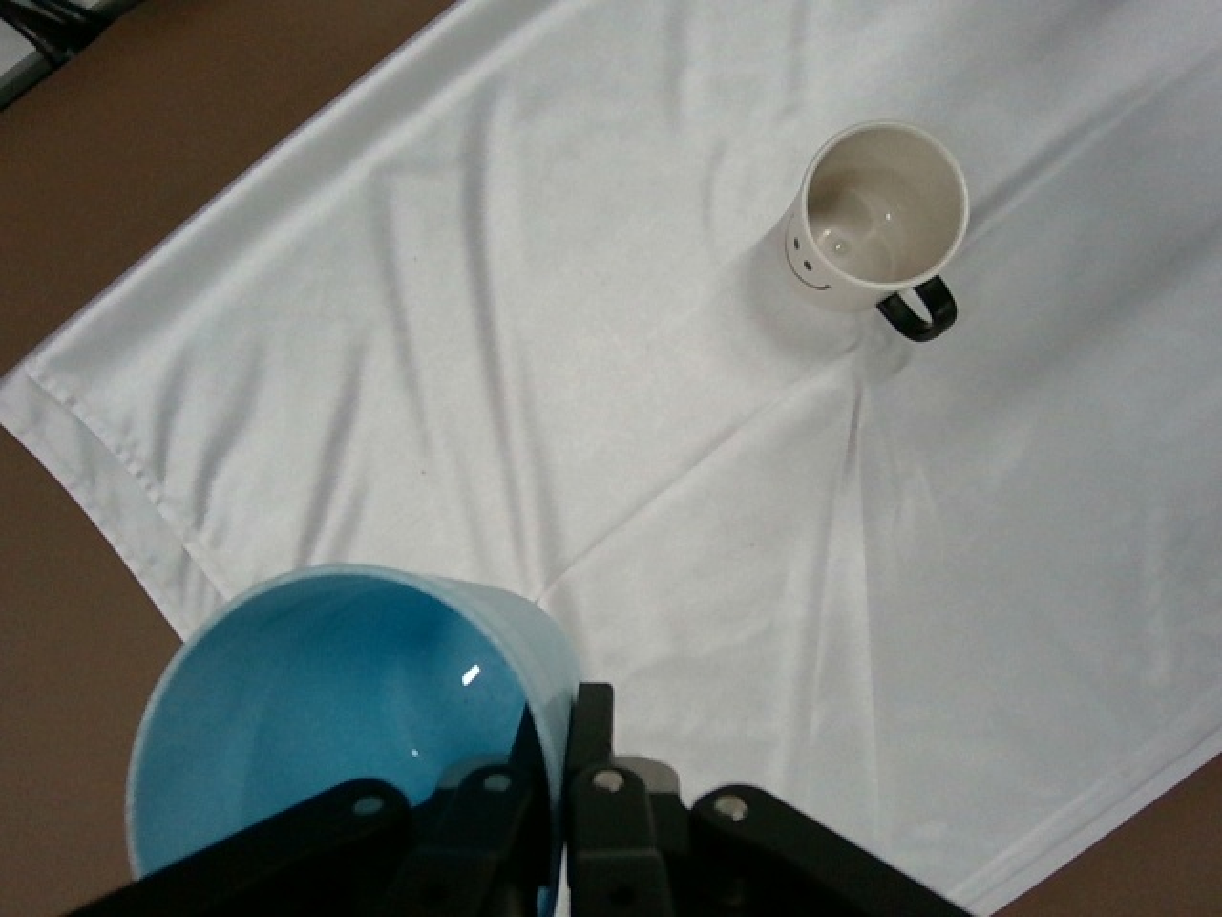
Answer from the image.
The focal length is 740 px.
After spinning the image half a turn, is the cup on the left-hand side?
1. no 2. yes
2
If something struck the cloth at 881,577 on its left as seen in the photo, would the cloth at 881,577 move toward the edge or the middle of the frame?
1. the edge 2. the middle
1
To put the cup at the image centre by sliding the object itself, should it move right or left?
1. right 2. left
2
